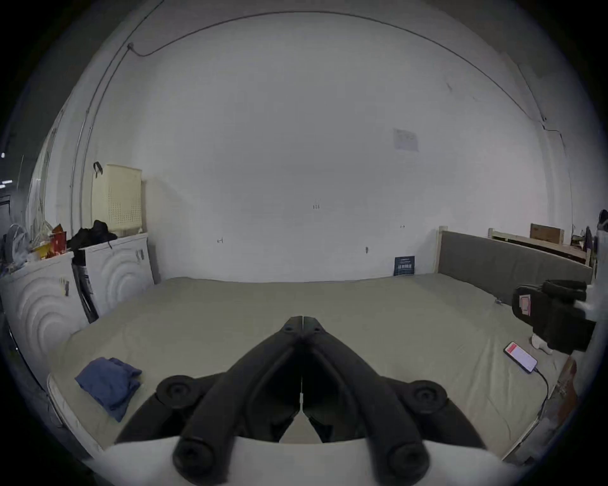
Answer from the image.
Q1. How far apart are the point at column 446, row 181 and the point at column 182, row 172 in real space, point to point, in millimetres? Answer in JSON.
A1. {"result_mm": 1995}

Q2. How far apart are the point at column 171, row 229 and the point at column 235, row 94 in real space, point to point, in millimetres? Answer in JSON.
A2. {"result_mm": 1107}

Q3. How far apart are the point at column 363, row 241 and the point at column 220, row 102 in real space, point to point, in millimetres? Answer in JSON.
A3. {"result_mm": 1438}

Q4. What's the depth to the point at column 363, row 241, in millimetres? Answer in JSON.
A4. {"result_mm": 1136}

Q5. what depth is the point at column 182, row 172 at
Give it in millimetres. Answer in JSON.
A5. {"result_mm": 1032}

